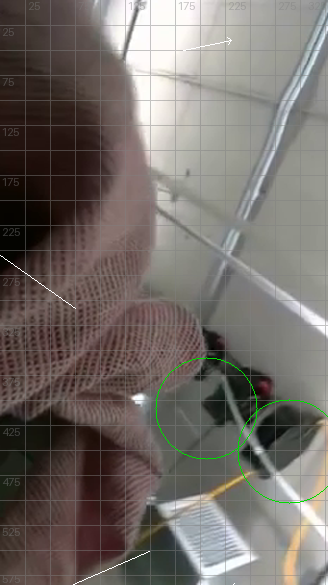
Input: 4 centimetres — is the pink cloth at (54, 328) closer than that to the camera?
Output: no
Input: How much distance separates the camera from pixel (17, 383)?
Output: Roughly 7.0 centimetres from the viewpoint.
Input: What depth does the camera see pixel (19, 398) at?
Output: I'd estimate 7.1 centimetres.
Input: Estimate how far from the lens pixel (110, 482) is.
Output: Estimated at 11.3 centimetres.
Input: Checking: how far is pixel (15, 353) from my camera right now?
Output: It's 6.9 centimetres away.
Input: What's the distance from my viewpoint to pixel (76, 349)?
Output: Maybe 8.1 centimetres.
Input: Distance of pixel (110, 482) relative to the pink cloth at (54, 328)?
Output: About 5.4 centimetres.
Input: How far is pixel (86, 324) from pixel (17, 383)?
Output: Approximately 1.8 centimetres.
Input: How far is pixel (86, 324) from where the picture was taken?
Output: About 8.3 centimetres.
